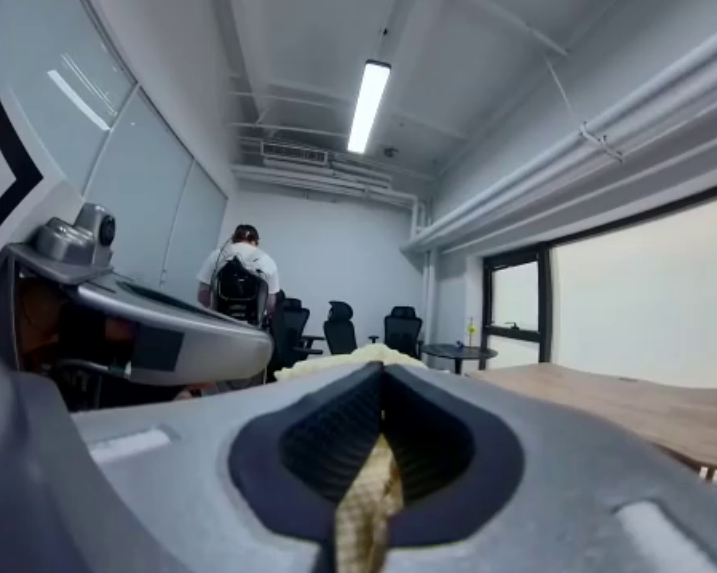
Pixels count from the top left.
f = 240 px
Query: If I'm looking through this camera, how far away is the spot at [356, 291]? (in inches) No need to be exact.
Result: Roughly 151 in from the viewpoint.
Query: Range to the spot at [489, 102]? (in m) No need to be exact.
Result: The depth is 2.07 m.
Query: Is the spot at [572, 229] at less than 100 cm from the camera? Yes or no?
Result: no
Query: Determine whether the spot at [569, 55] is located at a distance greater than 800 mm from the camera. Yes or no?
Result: yes
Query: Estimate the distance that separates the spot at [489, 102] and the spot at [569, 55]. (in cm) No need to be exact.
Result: ~110 cm
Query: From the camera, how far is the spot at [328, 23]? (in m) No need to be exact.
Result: The spot at [328, 23] sits about 1.52 m away.
